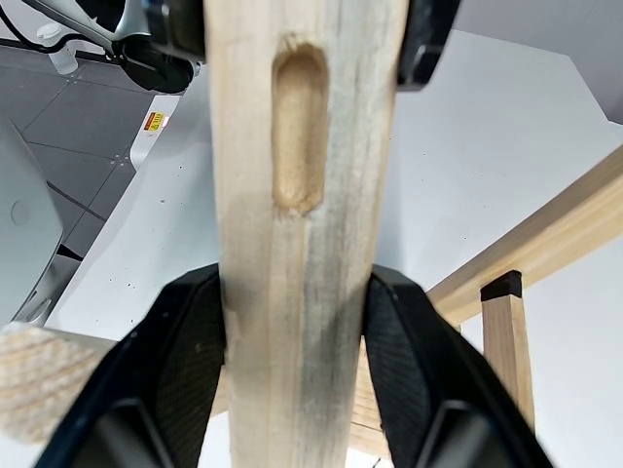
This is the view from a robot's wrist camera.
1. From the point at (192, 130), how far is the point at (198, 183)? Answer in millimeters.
The straight-line distance between the point at (192, 130) and the point at (198, 183) is 99 millimeters.
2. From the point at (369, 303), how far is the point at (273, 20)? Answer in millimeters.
The straight-line distance between the point at (369, 303) and the point at (273, 20) is 70 millimeters.
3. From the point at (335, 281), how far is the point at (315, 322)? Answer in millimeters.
The straight-line distance between the point at (335, 281) and the point at (315, 322) is 13 millimeters.
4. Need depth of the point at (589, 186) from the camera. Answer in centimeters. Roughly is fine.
The point at (589, 186) has a depth from the camera of 15 centimeters.
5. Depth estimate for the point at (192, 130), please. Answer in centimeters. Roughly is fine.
In this image, the depth of the point at (192, 130) is roughly 42 centimeters.
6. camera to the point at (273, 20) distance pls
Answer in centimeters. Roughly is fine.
The distance between the lens and the point at (273, 20) is 6 centimeters.
